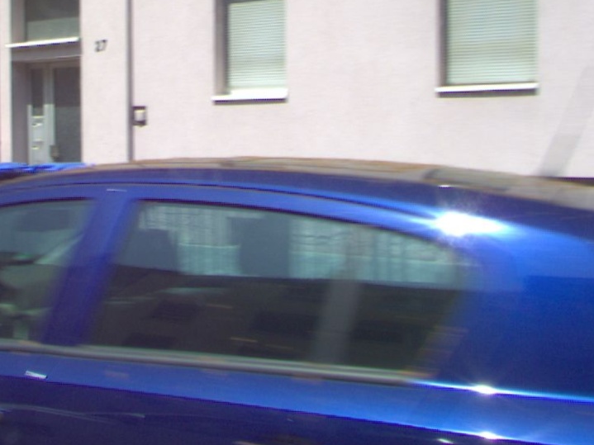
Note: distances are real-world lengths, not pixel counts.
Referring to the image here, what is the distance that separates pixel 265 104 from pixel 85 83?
2.41 meters

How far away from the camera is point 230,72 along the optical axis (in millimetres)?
9457

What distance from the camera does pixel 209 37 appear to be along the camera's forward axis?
30.2ft

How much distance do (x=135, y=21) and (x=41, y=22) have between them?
5.88ft

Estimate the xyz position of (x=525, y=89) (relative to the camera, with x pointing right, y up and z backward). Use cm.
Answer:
(208, 121, -809)

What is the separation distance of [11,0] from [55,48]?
1.02 meters

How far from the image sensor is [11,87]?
1022cm

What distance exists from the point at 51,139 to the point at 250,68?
117 inches

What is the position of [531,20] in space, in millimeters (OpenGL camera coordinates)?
(2208, 1894, -8300)

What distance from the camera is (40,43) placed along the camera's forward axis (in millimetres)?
10276

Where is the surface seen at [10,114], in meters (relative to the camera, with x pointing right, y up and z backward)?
(-3.79, 1.37, -10.28)

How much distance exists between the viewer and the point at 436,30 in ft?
27.3

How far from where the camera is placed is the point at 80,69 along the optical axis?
10.2 m

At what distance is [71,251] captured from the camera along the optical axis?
139 inches

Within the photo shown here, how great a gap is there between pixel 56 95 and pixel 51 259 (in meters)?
7.28

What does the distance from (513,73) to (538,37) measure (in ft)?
1.27

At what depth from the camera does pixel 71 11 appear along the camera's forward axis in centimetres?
1005

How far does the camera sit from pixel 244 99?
910 cm
